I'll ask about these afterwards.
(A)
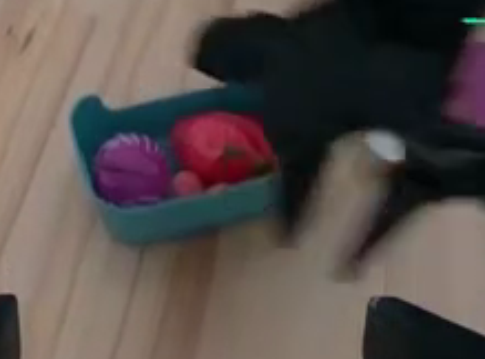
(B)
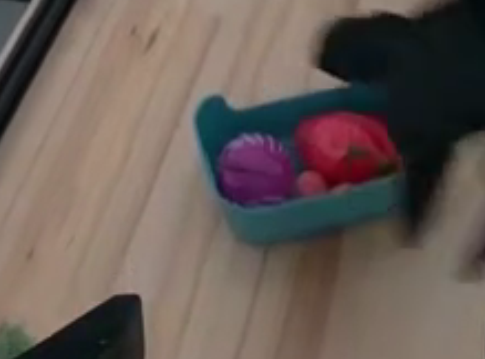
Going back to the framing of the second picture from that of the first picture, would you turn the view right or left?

left

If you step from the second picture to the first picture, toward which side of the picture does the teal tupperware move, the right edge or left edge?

left edge

